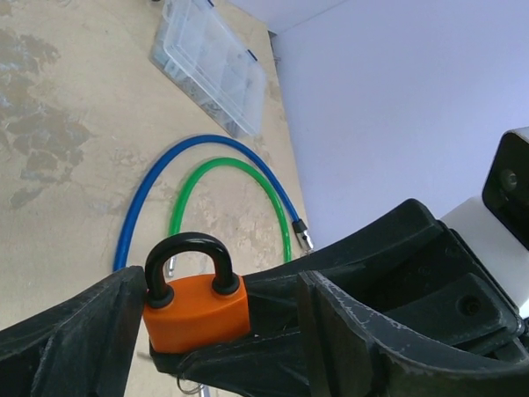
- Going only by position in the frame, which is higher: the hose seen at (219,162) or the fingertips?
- the hose seen at (219,162)
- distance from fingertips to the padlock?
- 1.7 cm
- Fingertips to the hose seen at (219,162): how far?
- 43.1 cm
